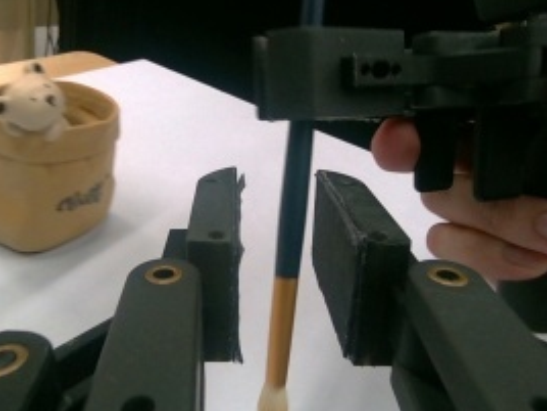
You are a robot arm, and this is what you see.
Seen from the camera, which is farther off, the point at [305, 258] or the point at [466, 272]?

The point at [305, 258]

Tell me how far into the scene the point at [168, 125] sits, measured from the camera.

About 43.2 cm

Is the gap between the camera and the point at [105, 291] smaller than 60 cm?

Yep

Is the point at [121, 234] at less than 41 cm from the camera?

Yep

